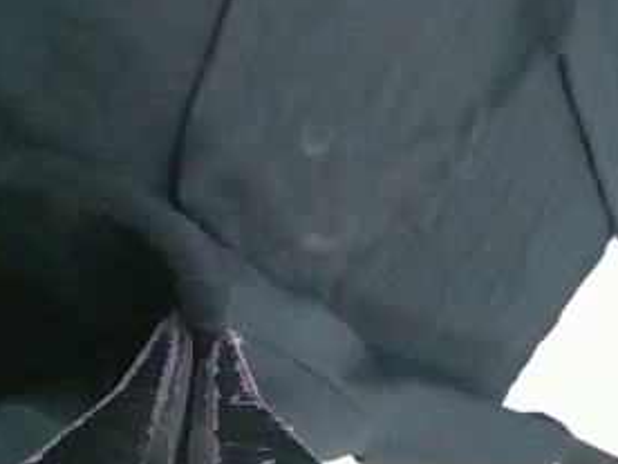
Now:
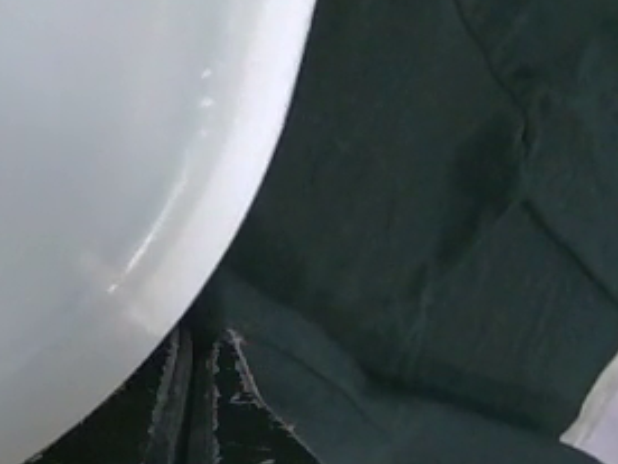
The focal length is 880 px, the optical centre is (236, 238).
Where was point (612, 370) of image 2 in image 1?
[586, 286]
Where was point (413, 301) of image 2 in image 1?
[463, 137]
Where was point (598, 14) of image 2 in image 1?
out of view
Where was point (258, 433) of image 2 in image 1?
on the gripper
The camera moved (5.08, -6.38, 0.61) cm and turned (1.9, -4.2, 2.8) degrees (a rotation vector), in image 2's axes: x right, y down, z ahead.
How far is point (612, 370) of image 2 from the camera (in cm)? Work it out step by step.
Match in image 1: (586, 286)
Lens distortion: small
With the camera's turn undone = (586, 286) rotated by (-1.9, 4.2, -2.8) degrees = (667, 298)
Shift in y = 298 − 370 = -72 px
Pixels from centre = 298 − 238 = 60 px
Depth = (focal length × move down − pixels from centre × move ahead) / shift = (880 × (-6.38) − 60 × 0.61) / (-72) = (-5614.4 − 36.6) / (-72) = -5651 / (-72) = 78.5 cm
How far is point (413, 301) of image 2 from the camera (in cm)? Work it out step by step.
Match in image 1: (463, 137)
Lens distortion: small
With the camera's turn undone = (463, 137) rotated by (-1.9, 4.2, -2.8) degrees = (528, 152)
Shift in y = 152 − 301 = -149 px
Pixels from centre = 152 − 238 = -86 px
Depth = (focal length × move down − pixels from centre × move ahead) / shift = (880 × (-6.38) − (-86) × 0.61) / (-149) = (-5614.4 − (-52.46)) / (-149) = -5561.94 / (-149) = 37.3 cm
